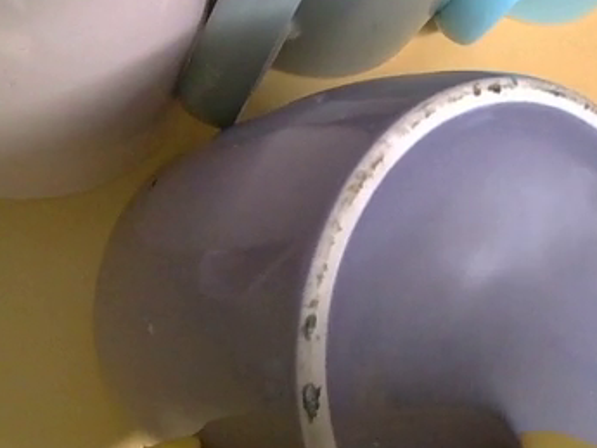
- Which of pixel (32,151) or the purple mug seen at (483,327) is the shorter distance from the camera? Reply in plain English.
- In the depth comparison of pixel (32,151) and the purple mug seen at (483,327), the closer one is the purple mug seen at (483,327).
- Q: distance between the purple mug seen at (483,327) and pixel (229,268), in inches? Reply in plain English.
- Straight-line distance, the purple mug seen at (483,327) to pixel (229,268): 1.4 inches.
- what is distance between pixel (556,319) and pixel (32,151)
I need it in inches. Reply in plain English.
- The estimated distance from pixel (32,151) to pixel (556,319) is 4.1 inches.
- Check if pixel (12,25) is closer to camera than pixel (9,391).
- yes
